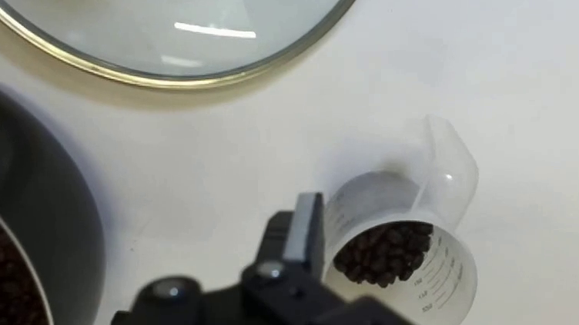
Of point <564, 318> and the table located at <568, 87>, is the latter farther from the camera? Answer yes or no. No.
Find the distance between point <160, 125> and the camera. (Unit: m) 0.355 m.
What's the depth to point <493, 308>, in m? 0.399 m.
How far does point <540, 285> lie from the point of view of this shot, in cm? 39.1 cm.
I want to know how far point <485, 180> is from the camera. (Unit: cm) 36.3 cm.
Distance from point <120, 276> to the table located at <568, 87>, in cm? 31.6 cm.
